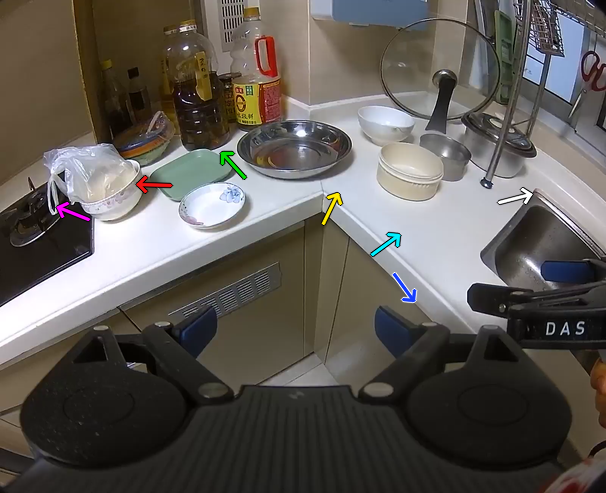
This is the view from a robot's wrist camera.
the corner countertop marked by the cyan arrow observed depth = 15 in
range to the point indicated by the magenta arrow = 15 in
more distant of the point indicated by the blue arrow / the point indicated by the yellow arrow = the point indicated by the yellow arrow
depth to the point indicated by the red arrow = 17 in
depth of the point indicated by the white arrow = 19 in
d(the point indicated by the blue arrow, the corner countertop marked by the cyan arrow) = 4 in
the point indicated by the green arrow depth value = 22 in
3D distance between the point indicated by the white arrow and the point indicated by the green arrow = 28 in
